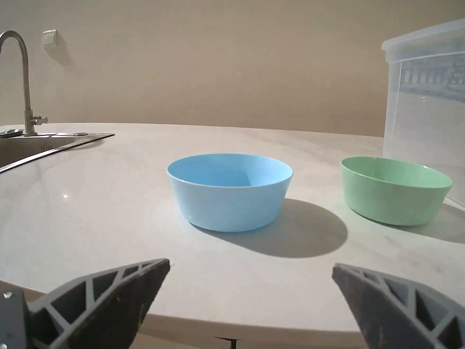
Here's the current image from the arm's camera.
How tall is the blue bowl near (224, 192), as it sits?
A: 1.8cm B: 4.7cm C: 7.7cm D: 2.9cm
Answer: B
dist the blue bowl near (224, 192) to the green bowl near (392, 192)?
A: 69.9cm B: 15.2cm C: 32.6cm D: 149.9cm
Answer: B
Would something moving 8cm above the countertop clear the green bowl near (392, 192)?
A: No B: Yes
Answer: B
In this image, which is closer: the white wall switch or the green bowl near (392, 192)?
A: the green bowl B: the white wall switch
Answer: A
